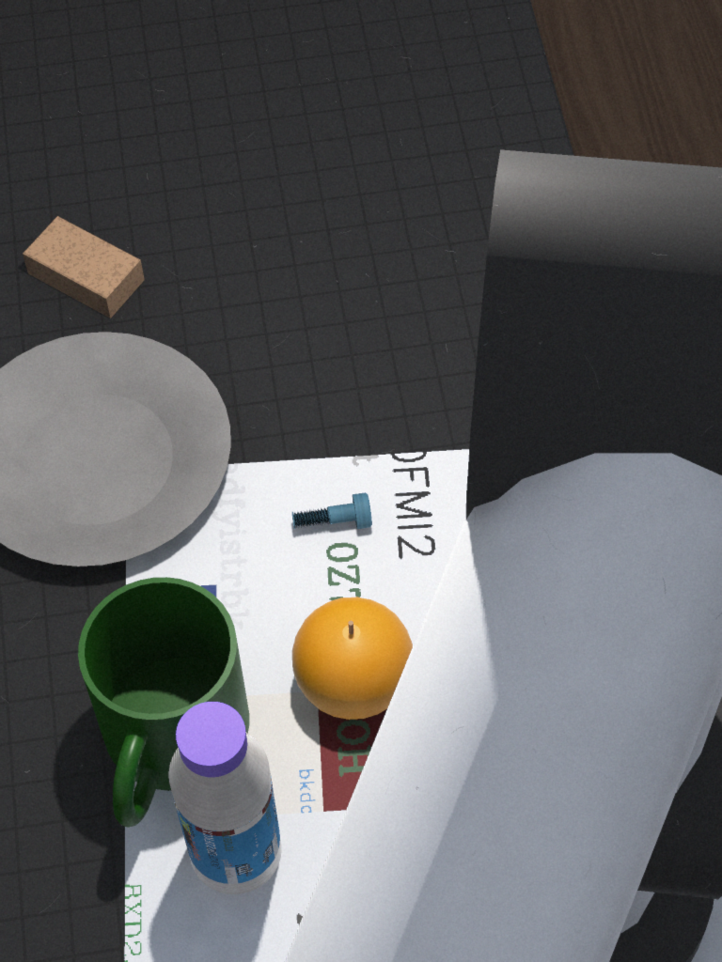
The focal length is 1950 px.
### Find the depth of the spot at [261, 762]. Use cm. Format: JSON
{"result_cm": 87.0}

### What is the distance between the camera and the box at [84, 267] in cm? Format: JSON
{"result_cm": 112.5}

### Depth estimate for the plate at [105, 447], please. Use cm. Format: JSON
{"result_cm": 107.9}

